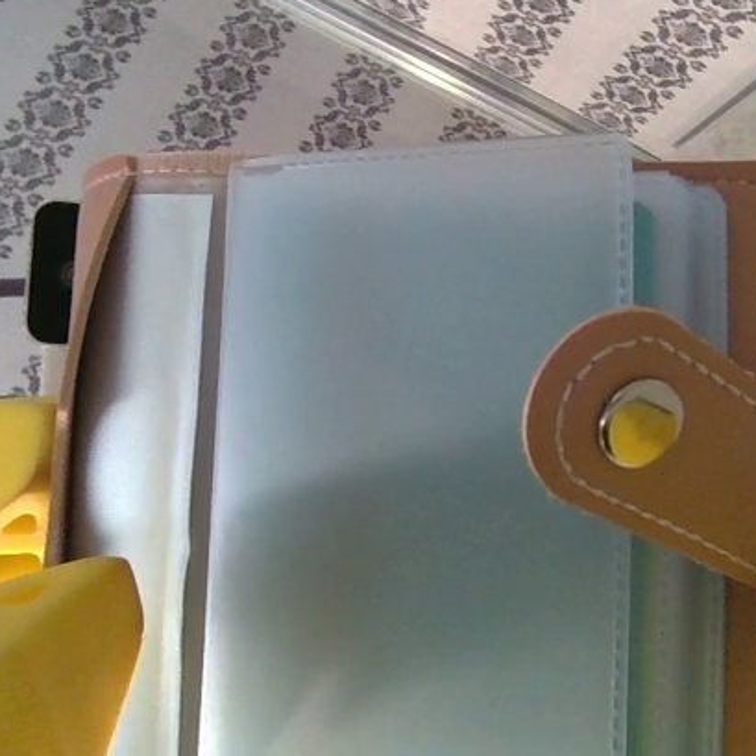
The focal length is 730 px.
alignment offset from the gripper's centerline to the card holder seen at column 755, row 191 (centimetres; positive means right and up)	[4.2, 4.4]
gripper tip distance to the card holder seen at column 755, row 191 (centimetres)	6.9
